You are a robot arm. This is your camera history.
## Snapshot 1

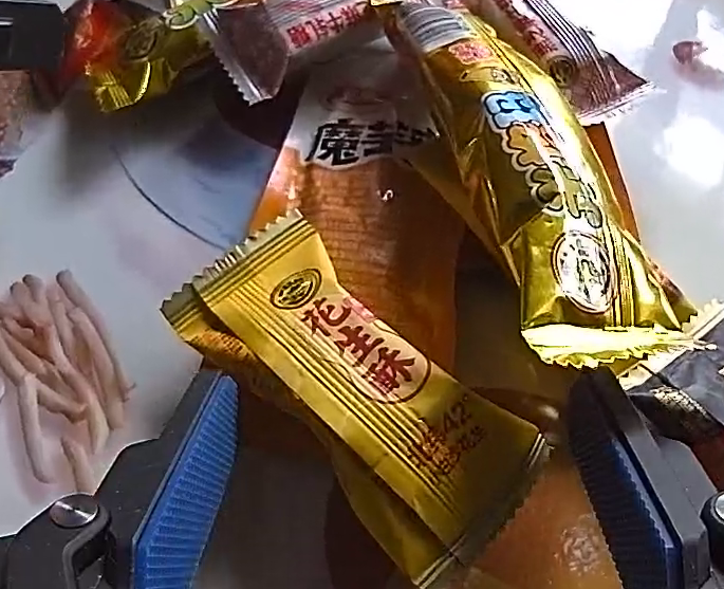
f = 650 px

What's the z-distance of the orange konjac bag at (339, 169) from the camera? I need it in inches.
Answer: 6 inches
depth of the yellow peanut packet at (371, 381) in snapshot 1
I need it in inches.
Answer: 5 inches
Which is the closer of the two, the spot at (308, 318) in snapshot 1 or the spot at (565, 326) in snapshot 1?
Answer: the spot at (565, 326) in snapshot 1
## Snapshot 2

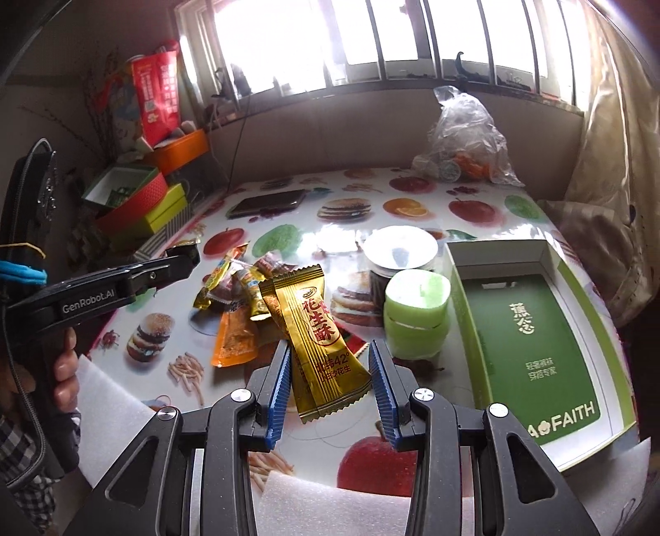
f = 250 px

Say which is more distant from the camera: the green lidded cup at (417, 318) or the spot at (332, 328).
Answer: the green lidded cup at (417, 318)
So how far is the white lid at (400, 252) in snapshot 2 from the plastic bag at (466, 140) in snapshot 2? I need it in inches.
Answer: 14 inches
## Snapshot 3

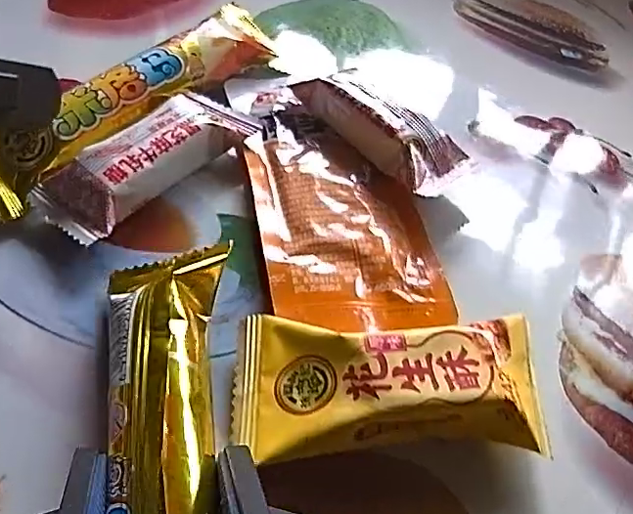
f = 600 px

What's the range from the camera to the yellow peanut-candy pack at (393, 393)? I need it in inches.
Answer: 5 inches
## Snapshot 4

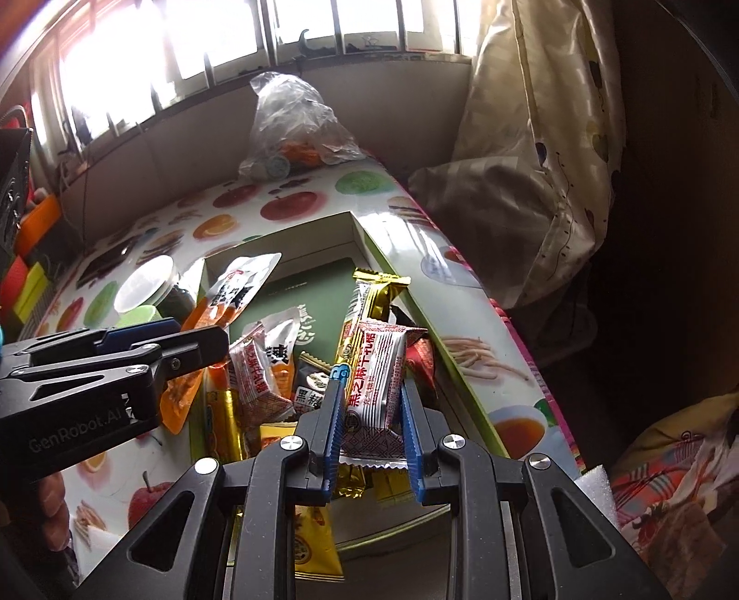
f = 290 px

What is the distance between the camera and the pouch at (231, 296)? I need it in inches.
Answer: 6 inches
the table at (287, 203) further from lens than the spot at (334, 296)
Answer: yes
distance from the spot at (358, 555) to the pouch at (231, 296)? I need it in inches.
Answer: 6 inches
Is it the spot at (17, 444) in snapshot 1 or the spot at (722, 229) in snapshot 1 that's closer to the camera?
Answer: the spot at (17, 444) in snapshot 1
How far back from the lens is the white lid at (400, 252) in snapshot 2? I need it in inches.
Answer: 9 inches
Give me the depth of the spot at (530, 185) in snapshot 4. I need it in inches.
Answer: 17 inches
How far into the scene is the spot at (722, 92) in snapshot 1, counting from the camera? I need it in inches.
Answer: 7 inches
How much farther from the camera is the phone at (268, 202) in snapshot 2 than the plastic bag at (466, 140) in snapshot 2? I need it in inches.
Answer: 5 inches
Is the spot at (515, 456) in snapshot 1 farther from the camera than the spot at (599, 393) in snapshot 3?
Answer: no
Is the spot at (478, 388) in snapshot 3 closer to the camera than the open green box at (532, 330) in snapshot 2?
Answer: yes
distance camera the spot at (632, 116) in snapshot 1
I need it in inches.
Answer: 7 inches
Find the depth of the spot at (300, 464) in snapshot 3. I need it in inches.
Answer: 5 inches
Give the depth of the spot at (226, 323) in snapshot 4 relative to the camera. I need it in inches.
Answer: 6 inches
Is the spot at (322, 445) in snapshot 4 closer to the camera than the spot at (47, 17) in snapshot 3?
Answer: yes
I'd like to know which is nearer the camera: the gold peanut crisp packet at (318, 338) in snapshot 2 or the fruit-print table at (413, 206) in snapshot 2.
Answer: the gold peanut crisp packet
